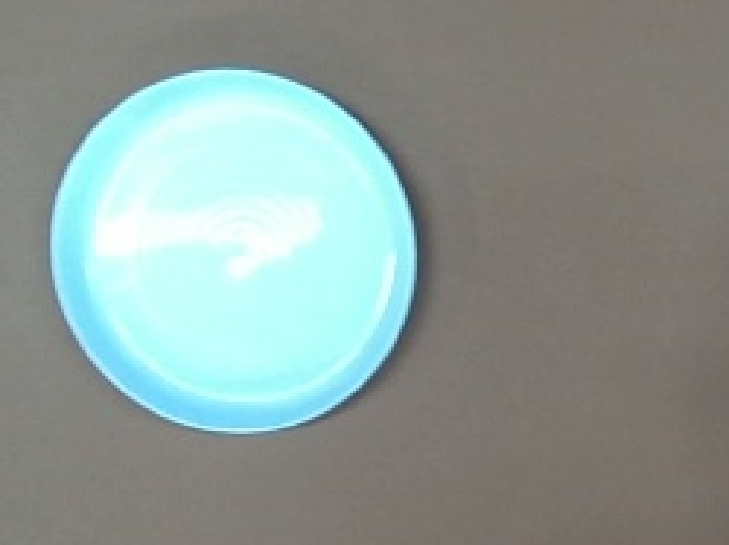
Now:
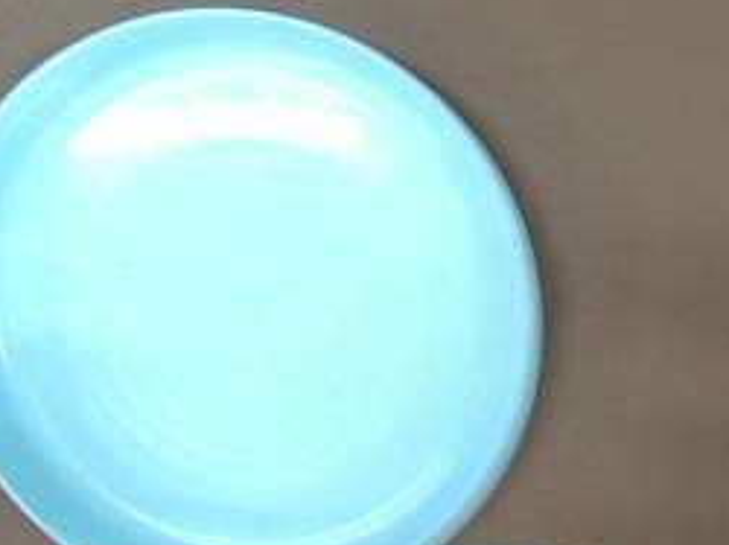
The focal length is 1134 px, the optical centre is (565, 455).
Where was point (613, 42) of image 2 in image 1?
[427, 51]
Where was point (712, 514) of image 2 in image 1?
[550, 328]
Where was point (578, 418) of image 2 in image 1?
[454, 282]
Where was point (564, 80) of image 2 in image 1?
[403, 79]
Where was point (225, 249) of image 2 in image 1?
[221, 215]
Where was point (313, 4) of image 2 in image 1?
[248, 63]
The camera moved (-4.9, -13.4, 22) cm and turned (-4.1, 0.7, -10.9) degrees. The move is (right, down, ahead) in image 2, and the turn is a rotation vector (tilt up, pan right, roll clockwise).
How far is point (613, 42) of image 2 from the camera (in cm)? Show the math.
Same point in image 1: (427, 51)
Lens distortion: small
With the camera's turn undone = (427, 51) rotated by (4.1, -0.7, 10.9) degrees = (498, -64)
Disparity in x = 498 − 613 = -115 px
Pixels from centre = 498 − 565 = -67 px
Depth = (focal length × move right − pixels from centre × move ahead) / disparity = (1134 × (-4.9) − (-67) × 22) / (-115) = (-5556.6 − (-1474)) / (-115) = -4082.6 / (-115) = 35.5 cm
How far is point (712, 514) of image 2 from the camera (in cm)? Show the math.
Same point in image 1: (550, 328)
Lens distortion: small
With the camera's turn undone = (550, 328) rotated by (4.1, -0.7, 10.9) degrees = (568, 244)
Disparity in y = 244 − 514 = -270 px
Pixels from centre = 244 − 455 = -211 px
Depth = (focal length × move down − pixels from centre × move ahead) / disparity = (1134 × (-13.4) − (-211) × 22) / (-270) = (-15195.6 − (-4642)) / (-270) = -10553.6 / (-270) = 39.1 cm
